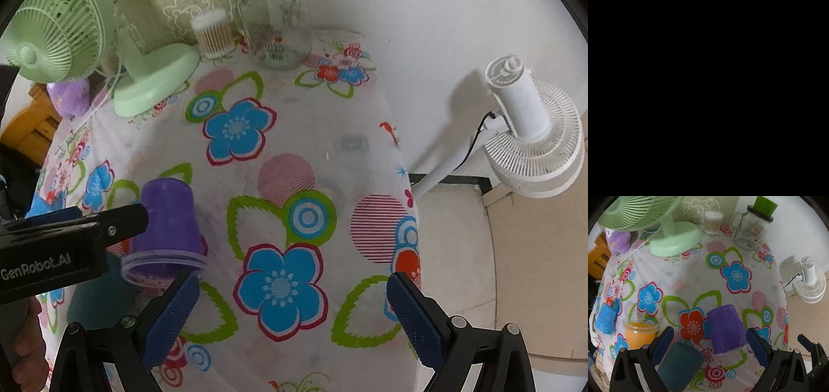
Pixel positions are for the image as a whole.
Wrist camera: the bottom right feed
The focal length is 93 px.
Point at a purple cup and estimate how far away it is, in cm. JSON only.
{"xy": [727, 328], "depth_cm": 13.3}
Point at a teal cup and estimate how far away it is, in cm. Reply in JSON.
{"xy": [680, 363], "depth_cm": 11.8}
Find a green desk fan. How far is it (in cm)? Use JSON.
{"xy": [672, 238], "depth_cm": 20.5}
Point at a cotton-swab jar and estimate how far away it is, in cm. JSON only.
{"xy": [713, 222], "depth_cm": 20.1}
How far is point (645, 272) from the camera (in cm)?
20.0
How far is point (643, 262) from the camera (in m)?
0.206
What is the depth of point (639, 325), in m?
0.142
